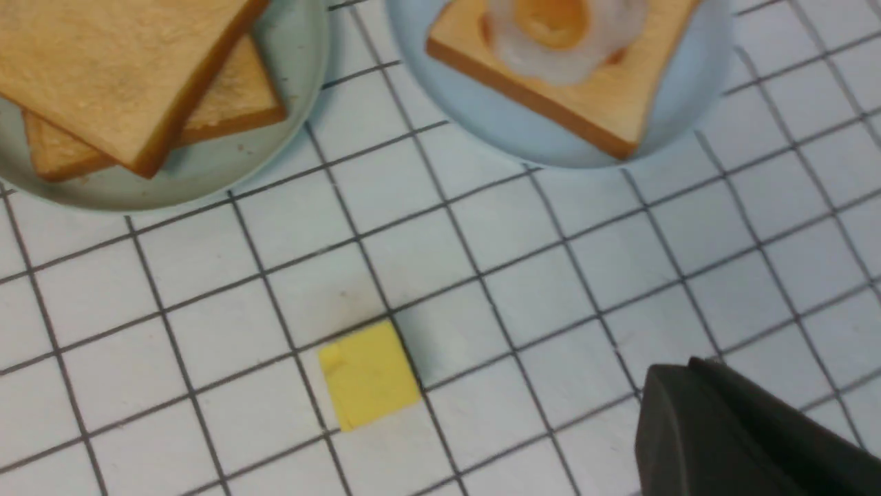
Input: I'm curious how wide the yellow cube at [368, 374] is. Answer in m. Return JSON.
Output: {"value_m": 0.034}
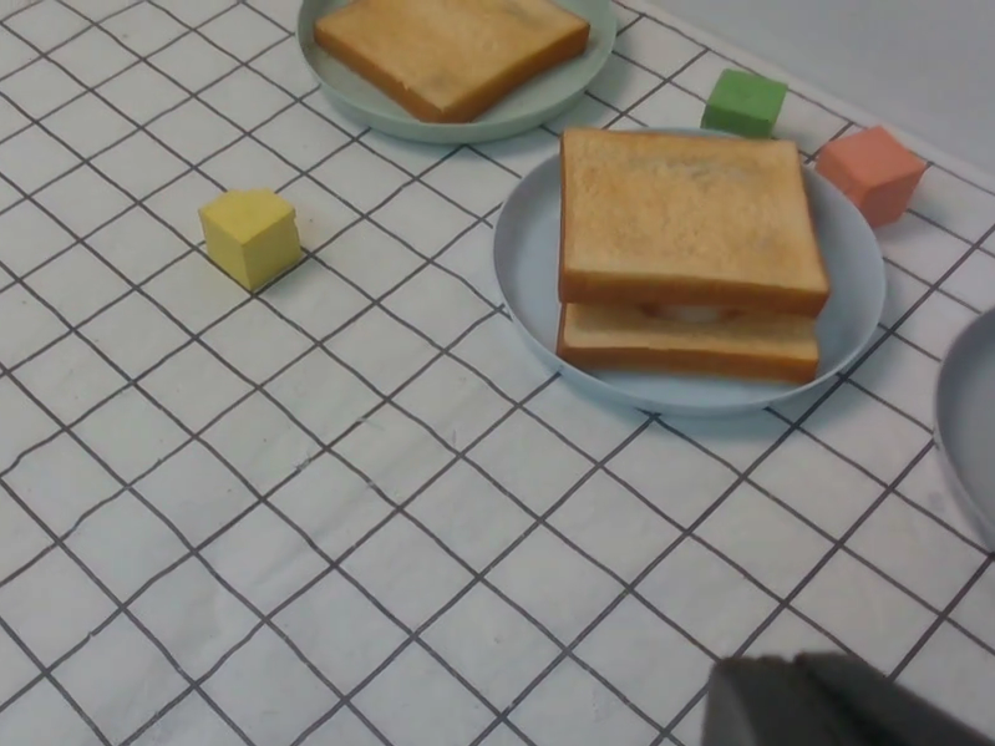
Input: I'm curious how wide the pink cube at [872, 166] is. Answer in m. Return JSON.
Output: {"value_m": 0.047}
